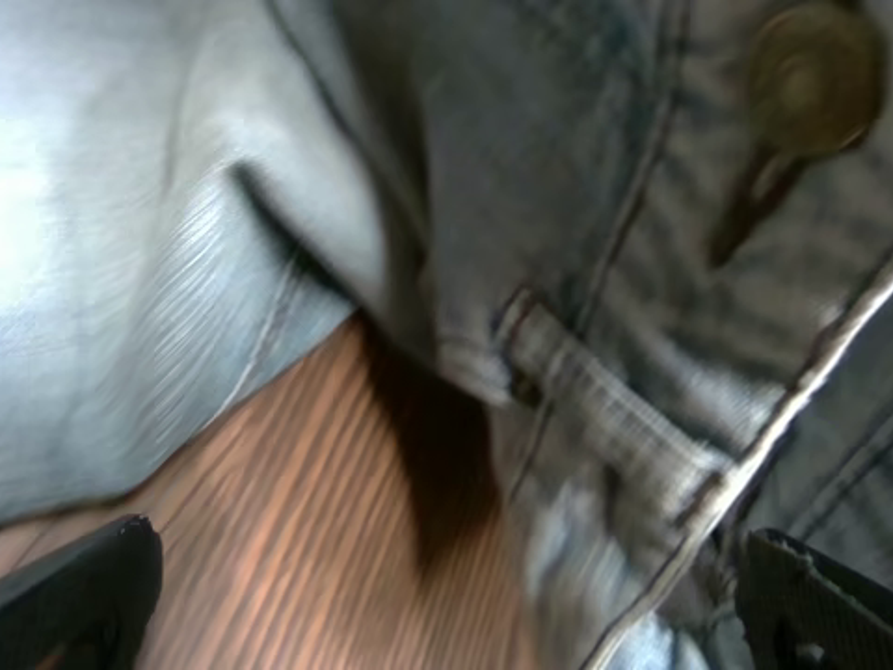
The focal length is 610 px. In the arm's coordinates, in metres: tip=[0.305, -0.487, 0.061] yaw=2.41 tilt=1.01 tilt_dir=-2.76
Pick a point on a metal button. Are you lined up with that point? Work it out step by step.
Metal button: pixel (817, 56)
Spot straight below the gripper: (288, 565)
Offset right in the image ~ 0.012 m
Offset up in the image ~ 0.057 m
Image right, in the arm's axes = (cos(yaw), sin(yaw)) = (cos(2.41), sin(2.41)) = (-0.744, 0.668)
Image up, in the arm's axes = (-sin(yaw), cos(yaw)) = (-0.668, -0.744)
Move = offset right * image right + offset up * image up = 0.012 * (-0.744, 0.668) + 0.057 * (-0.668, -0.744) = (-0.047, -0.034) m
Target = tip + move = (0.305, -0.487) + (-0.047, -0.034) = (0.258, -0.521) m
Length of the move = sqrt((-0.047)**2 + (-0.034)**2) = 0.058 m
Lined up (within 0.02 m)? 0.058 >= 0.02, so no
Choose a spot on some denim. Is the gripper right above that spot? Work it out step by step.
Denim: pixel (479, 151)
Spot straight below the gripper: (288, 565)
Offset right in the image ~ 0.006 m
Offset up in the image ~ 0.080 m
Image right, in the arm's axes = (cos(yaw), sin(yaw)) = (cos(2.41), sin(2.41)) = (-0.744, 0.668)
Image up, in the arm's axes = (-sin(yaw), cos(yaw)) = (-0.668, -0.744)
Move = offset right * image right + offset up * image up = 0.006 * (-0.744, 0.668) + 0.080 * (-0.668, -0.744) = (-0.058, -0.056) m
Target = tip + move = (0.305, -0.487) + (-0.058, -0.056) = (0.247, -0.543) m
Length of the move = sqrt((-0.058)**2 + (-0.056)**2) = 0.081 m
Lined up (within 0.02 m)? 0.081 >= 0.02, so no
